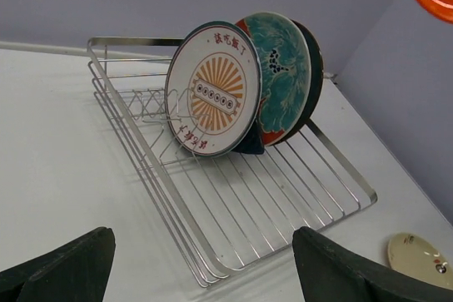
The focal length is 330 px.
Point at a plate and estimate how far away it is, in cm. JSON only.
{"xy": [212, 80], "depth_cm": 50.2}
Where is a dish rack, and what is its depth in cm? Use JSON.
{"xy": [231, 209], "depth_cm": 51.9}
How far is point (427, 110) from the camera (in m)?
0.795
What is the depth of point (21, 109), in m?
0.487
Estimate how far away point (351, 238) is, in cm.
58.2
